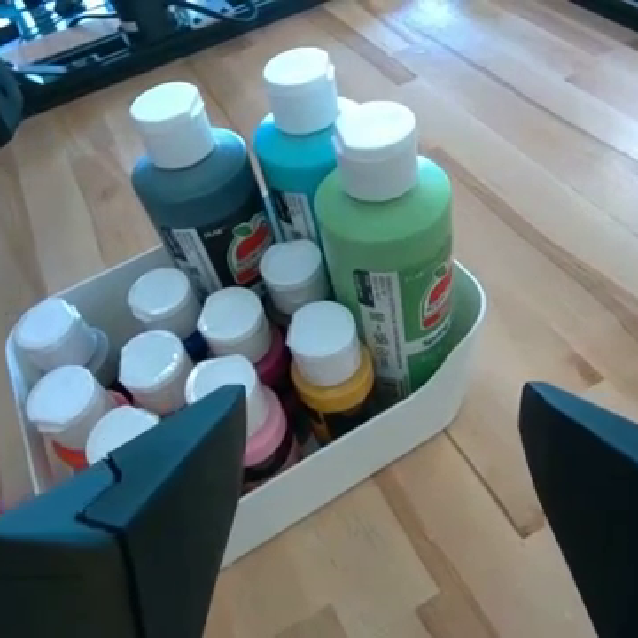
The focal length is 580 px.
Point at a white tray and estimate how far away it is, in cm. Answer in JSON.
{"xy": [316, 481], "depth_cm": 25.5}
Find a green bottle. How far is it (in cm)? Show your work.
Pixel: (383, 201)
Opposite edges: (326, 263), (451, 236)
Span in the image = √((451 − 326)² + (263 − 236)²) = 128 px
Real span ≈ 4.7 cm
Depth = focal length × real span / span in the image = 580 × 4.7 / 128 = 21.3 cm
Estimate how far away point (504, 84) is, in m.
0.486
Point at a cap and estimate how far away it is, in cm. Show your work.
Pixel: (165, 112)
Opposite edges: (158, 87), (191, 164)
Span in the image = √((191 − 158)² + (164 − 87)²) = 84 px
Real span ≈ 3.1 cm
Depth = focal length × real span / span in the image = 580 × 3.1 / 84 = 21.4 cm
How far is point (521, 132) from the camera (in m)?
0.443
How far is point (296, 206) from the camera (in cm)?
24.4
